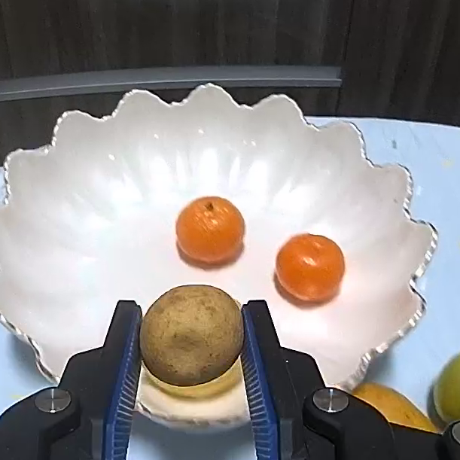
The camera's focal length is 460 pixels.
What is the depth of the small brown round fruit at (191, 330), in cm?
11.8
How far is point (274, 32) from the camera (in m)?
0.662
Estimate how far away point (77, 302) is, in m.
0.287
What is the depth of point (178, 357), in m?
0.107
